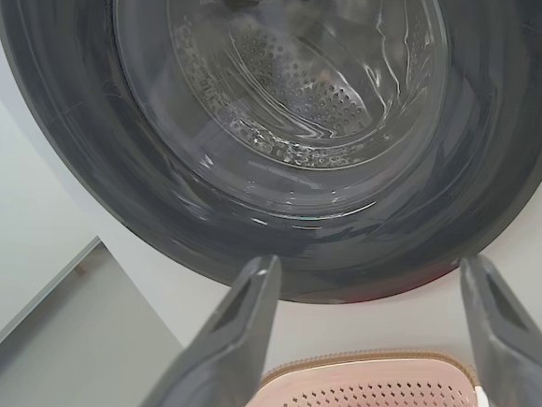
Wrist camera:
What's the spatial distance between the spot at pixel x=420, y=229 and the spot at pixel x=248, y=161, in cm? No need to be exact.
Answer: ~20 cm
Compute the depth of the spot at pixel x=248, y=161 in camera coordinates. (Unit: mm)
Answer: ~526 mm
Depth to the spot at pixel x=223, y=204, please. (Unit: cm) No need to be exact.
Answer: ~53 cm
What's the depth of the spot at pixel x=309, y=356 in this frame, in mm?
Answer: ~602 mm
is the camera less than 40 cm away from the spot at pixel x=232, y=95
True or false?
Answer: false
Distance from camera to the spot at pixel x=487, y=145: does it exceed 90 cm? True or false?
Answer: false
